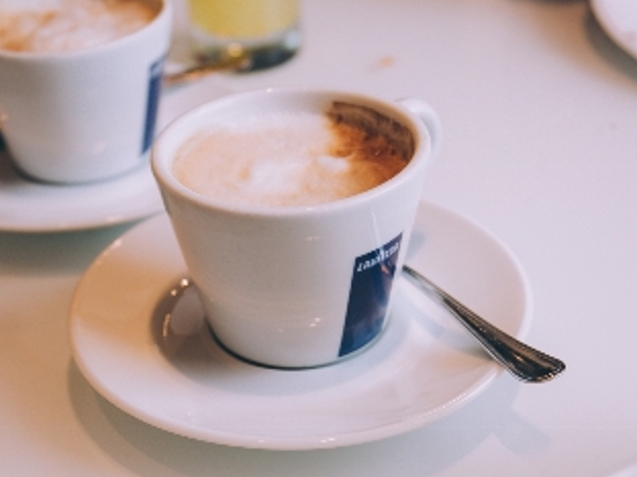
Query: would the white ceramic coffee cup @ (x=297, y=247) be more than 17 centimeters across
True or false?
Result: False.
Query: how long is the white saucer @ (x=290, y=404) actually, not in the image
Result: That's around 13.7 centimeters.
